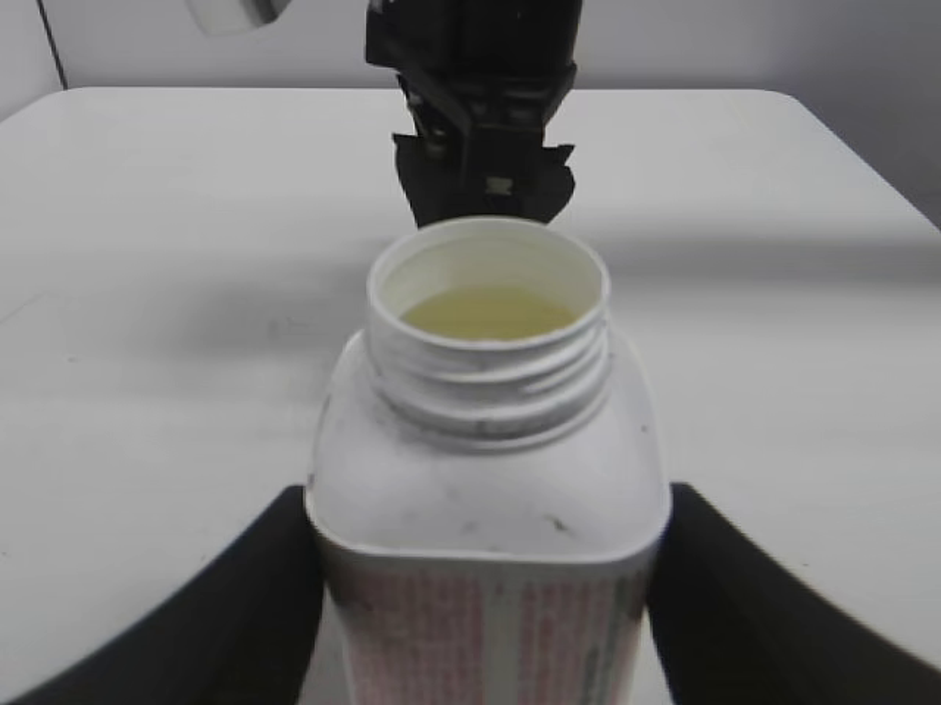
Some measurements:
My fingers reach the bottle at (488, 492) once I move 0.0 centimetres right, 1.8 centimetres up and 1.9 centimetres back.
